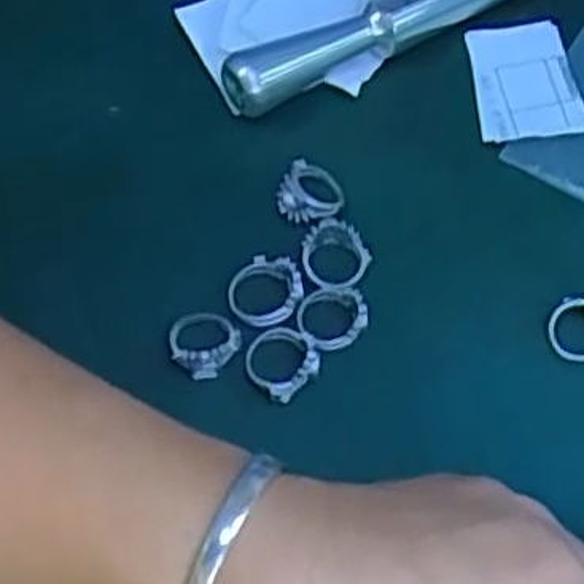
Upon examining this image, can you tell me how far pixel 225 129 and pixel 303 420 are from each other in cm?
11.4

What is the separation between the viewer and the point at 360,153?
1.164 ft

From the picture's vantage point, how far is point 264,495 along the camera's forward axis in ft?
0.76

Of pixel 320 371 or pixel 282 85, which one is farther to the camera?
pixel 282 85

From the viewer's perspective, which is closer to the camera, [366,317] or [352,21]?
[366,317]

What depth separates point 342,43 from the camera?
35.8 cm

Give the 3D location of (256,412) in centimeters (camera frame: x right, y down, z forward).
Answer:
(-1.1, 3.7, 31.1)

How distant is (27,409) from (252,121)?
0.509 ft

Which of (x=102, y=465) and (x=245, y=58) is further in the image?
(x=245, y=58)

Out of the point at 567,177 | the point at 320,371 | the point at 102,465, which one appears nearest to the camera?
the point at 102,465

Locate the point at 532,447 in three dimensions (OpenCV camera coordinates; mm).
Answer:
(73, 48, 304)

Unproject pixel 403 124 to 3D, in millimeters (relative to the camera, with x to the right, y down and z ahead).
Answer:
(40, -60, 363)

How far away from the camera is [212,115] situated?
0.36 metres

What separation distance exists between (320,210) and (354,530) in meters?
0.14

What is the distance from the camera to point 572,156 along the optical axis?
35.1 cm

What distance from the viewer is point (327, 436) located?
30.7 centimetres

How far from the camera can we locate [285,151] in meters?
0.35

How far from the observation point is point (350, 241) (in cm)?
32.9

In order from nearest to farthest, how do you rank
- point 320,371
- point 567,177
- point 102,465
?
point 102,465, point 320,371, point 567,177

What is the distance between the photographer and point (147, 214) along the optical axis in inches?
14.07

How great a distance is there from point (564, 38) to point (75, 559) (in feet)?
0.86

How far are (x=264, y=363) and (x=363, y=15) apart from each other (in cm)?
13.4

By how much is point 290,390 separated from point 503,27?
168 mm
